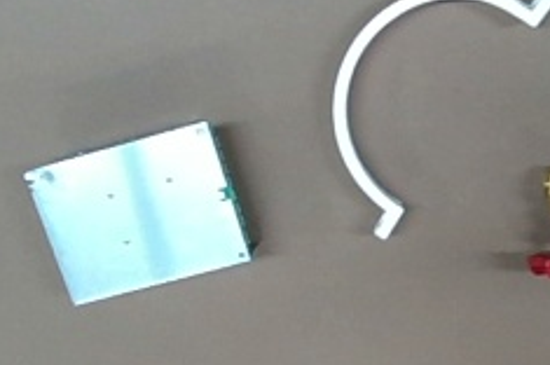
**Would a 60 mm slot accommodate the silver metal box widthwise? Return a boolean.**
False

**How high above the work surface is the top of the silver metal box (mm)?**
36

